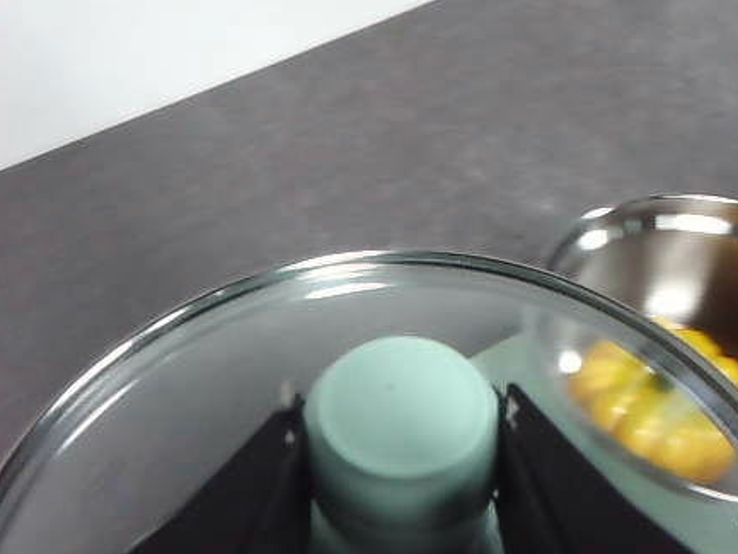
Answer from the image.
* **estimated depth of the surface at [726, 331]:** 37.2 cm
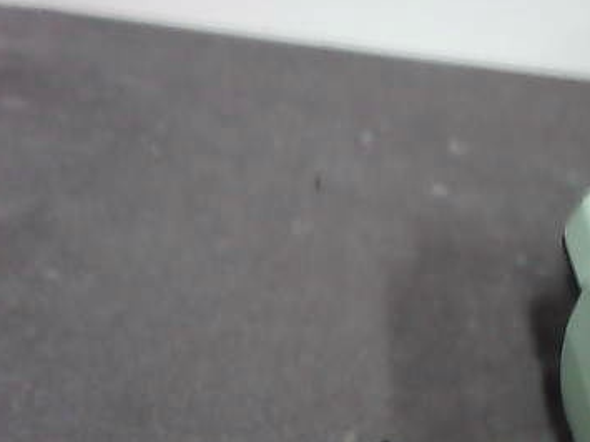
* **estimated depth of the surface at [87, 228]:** 39.6 cm
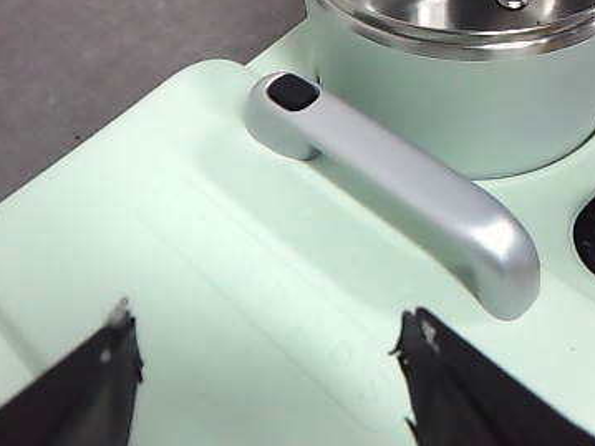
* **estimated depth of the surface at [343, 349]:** 28.8 cm
